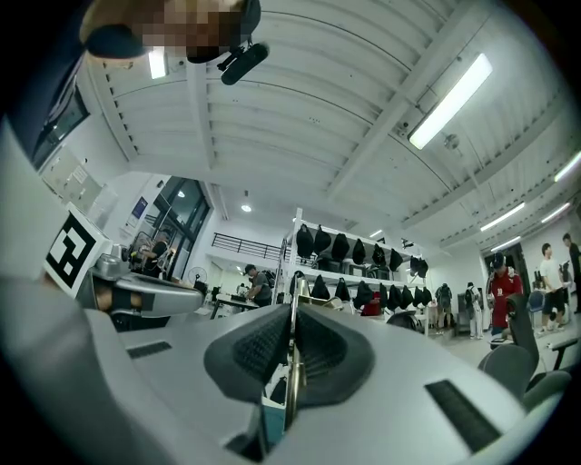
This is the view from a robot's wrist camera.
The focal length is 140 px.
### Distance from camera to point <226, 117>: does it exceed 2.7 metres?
No.

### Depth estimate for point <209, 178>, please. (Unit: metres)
The estimated depth of point <209, 178> from the camera is 1.96 metres.

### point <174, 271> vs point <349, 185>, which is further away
Comparing point <349, 185> and point <174, 271>, the more distant object is point <174, 271>.

